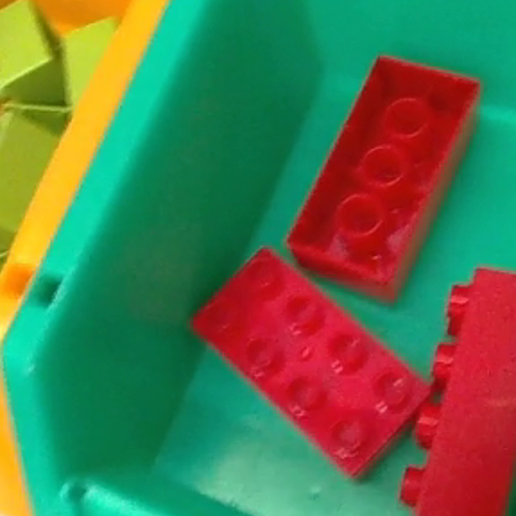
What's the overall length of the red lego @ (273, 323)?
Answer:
0.063 m
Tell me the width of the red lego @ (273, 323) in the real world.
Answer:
0.030 m
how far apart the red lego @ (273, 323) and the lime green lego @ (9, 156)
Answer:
0.087 m
